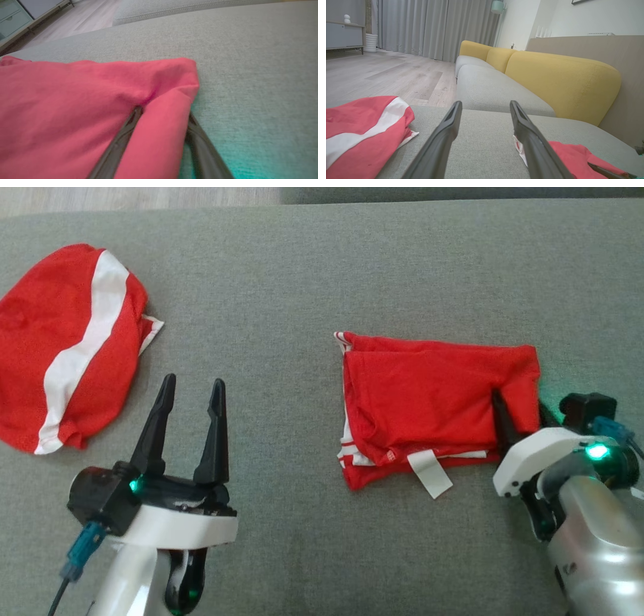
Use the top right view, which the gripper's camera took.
Depth of pixel (535, 37) from the viewer? Tell me briefly.

Maybe 176.3 centimetres.

Along the viewing direction, how far away is the folded garment at (574, 154)? Answer in a sentence.

The depth is 26.7 centimetres.

Please identify which of the yellow-backed sofa at (561, 79) and pixel (410, 12) is nearest the camera. Answer in a sentence.

The yellow-backed sofa at (561, 79) sits closer.

How far does the camera sit from pixel (455, 35)? Answer in a sentence.

It's about 325.1 centimetres away.

